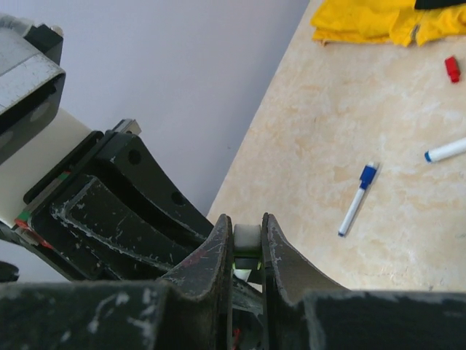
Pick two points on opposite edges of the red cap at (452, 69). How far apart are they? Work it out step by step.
Actual span: about 3.3 cm
Opposite edges: (449, 57), (456, 82)
Span in pixels = sqrt((456 - 449)^2 + (82 - 57)^2) = 26 px
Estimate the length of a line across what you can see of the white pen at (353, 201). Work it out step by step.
Actual span: about 10.9 cm
Opposite edges: (338, 234), (373, 163)
Span in pixels = sqrt((373 - 338)^2 + (234 - 163)^2) = 79 px
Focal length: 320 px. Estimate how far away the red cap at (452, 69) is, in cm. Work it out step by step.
Depth = focal length * actual span / span in pixels = 320 * 3.3 / 26 = 40.6 cm
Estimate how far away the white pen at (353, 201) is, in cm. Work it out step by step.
Depth = focal length * actual span / span in pixels = 320 * 10.9 / 79 = 44.2 cm
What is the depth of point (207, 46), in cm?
70.0
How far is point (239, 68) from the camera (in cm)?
74.7
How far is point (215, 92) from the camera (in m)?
0.74
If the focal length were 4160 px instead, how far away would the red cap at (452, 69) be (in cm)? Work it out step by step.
Depth = focal length * actual span / span in pixels = 4160 * 3.3 / 26 = 528.0 cm
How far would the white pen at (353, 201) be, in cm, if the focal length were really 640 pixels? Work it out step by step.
Depth = focal length * actual span / span in pixels = 640 * 10.9 / 79 = 88.3 cm
